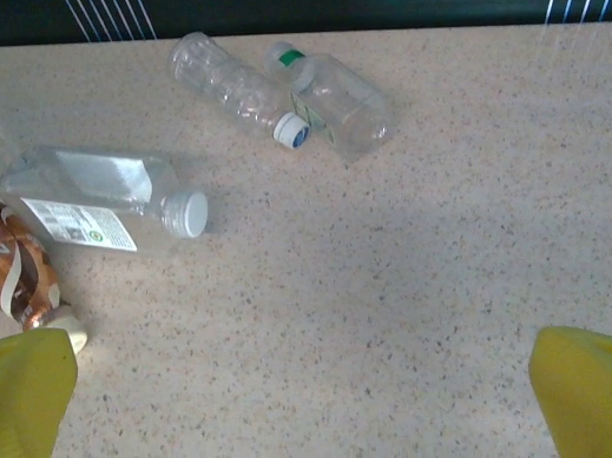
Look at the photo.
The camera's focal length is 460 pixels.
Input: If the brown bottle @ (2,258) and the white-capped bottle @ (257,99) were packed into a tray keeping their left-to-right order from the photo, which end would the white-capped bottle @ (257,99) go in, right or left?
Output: right
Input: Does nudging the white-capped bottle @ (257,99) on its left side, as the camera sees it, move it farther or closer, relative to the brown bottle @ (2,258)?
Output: farther
